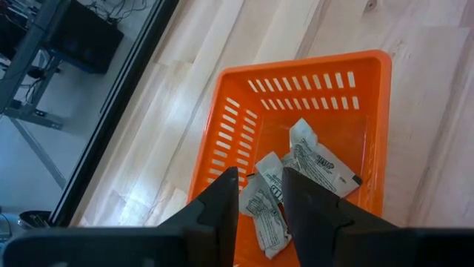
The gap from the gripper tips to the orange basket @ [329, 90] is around 8.7 centimeters.
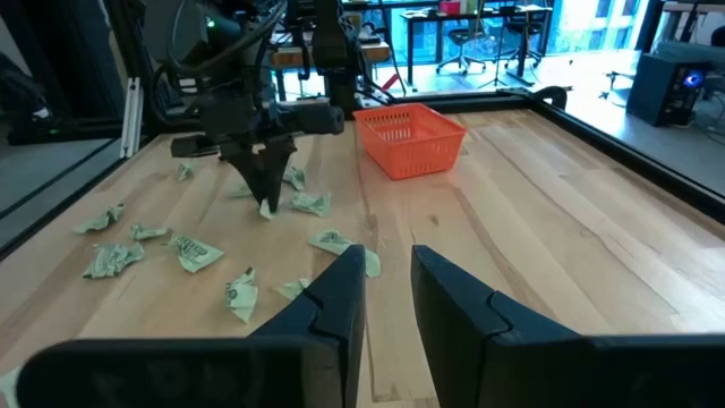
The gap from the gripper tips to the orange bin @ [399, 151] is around 35.3 centimeters.
